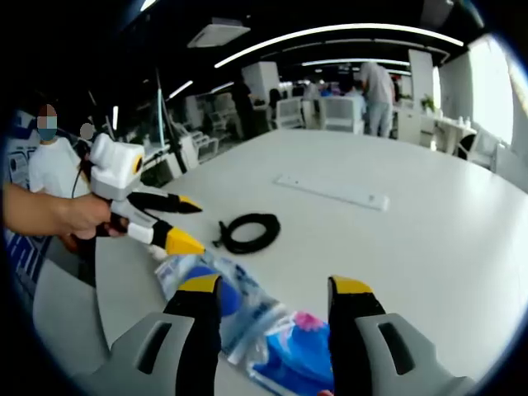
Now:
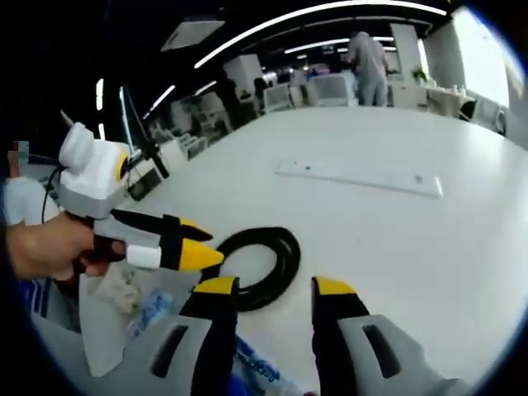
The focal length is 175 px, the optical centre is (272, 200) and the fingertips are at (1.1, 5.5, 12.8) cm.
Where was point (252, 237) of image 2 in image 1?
[251, 218]
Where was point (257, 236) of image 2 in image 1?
[253, 218]
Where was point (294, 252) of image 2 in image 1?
[275, 228]
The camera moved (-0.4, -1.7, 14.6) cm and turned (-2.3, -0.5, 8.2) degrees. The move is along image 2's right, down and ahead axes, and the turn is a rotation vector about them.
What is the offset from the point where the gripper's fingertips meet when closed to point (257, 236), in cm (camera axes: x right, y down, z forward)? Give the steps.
Match in image 1: (253, 218)
Lens distortion: small
Without the rotation = (253, 218) rotated by (2.3, 0.5, -8.2) degrees = (257, 213)
Disparity in y = 213 - 236 = -23 px
Pixels from centre = 213 - 200 = 13 px
Depth = (focal length * move down - pixels from centre * move ahead) / disparity = (175 * (-1.7) - 13 * 14.6) / (-23) = (-297.5 - 189.8) / (-23) = -487.3 / (-23) = 21.2 cm
Right of the camera = (x - centre x) * depth / focal length = (257 - 272) * 21.2 / 175 = -1.8 cm
Down from the camera = (y - centre y) * depth / focal length = (236 - 200) * 21.2 / 175 = 4.4 cm
Offset = (right, down, depth) - fingertips = (-1.8, 4.4, 21.2) - (1.1, 5.5, 12.8) = (-2.9, -1.1, 8.4) cm
Is that point where the fingertips would close? no
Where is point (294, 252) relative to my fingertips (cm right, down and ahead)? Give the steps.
Match in image 1: (275, 228)
Lens distortion: too large to triangulate
Estimated depth: about 16.9 cm
Right of the camera: about 2.2 cm
Down from the camera: about 5.2 cm
Offset = (right, down, depth) - fingertips = (2.2, 5.2, 16.9) - (1.1, 5.5, 12.8) = (1.1, -0.3, 4.1) cm
Is that point where the fingertips would close? no
